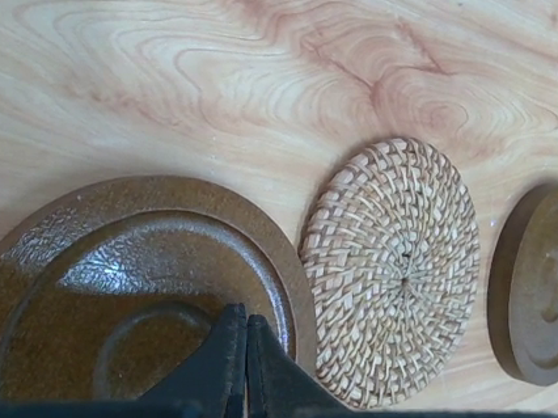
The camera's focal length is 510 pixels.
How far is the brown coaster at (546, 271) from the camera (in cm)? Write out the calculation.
True size ≈ 10.4 cm
Opposite edges: (533, 382), (557, 185)
Size in the image = √((557 − 533)² + (382 − 185)²) = 198 px
Depth = focal length × true size / size in the image = 510 × 10.4 / 198 = 26.8 cm
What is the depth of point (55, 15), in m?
0.123
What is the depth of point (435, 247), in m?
0.212
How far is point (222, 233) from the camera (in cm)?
14.4
